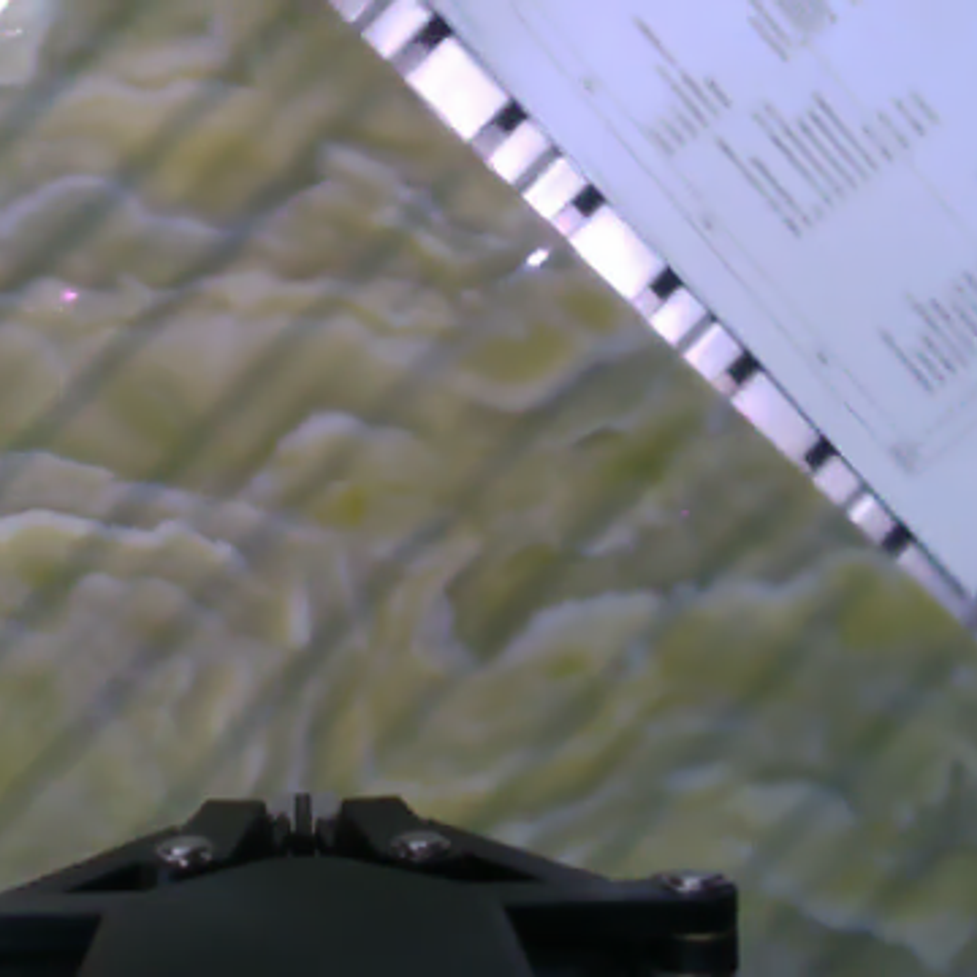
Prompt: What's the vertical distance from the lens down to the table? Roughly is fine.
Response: Approximately 42 cm

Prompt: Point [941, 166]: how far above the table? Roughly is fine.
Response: Approximately 0 cm

